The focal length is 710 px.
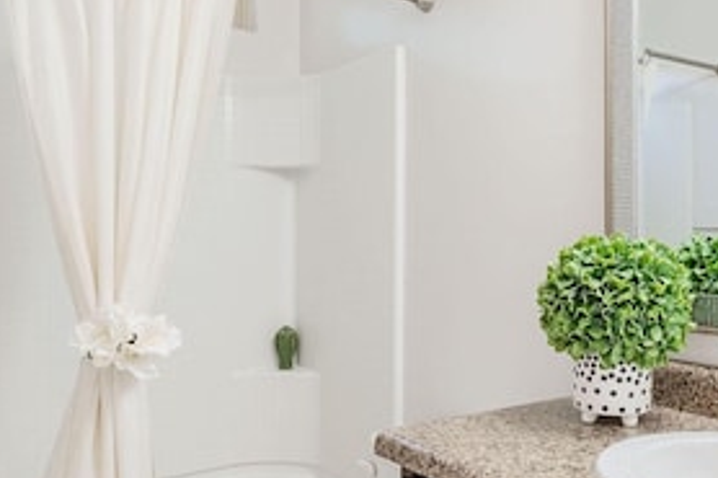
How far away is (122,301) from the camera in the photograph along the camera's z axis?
1.81 metres

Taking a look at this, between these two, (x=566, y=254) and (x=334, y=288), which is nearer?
(x=566, y=254)

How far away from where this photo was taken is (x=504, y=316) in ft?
5.72

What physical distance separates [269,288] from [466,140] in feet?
3.93

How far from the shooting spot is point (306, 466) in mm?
2697

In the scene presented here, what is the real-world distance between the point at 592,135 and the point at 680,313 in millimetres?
510

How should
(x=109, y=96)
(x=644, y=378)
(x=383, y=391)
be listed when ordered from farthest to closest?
(x=383, y=391) → (x=109, y=96) → (x=644, y=378)

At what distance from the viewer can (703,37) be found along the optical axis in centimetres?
125

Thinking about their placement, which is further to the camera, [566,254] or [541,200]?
[541,200]

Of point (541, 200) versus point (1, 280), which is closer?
point (541, 200)

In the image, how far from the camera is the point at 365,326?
7.77 feet

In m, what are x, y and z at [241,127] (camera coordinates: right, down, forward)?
(-0.40, -0.41, 2.78)

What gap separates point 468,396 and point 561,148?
712mm

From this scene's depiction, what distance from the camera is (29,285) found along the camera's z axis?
2.48 m

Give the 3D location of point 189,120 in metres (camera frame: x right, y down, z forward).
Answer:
(-0.40, -0.30, 1.91)

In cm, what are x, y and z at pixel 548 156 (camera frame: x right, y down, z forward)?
(45, -19, 161)

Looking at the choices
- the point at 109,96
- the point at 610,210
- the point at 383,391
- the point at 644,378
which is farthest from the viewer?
the point at 383,391

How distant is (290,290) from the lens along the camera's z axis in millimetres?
2861

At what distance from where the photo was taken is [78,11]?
1.81 metres

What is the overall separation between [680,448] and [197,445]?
198 cm

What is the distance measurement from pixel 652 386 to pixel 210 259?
1.83 meters

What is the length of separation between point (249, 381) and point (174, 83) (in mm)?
1219

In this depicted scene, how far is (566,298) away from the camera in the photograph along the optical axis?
117cm
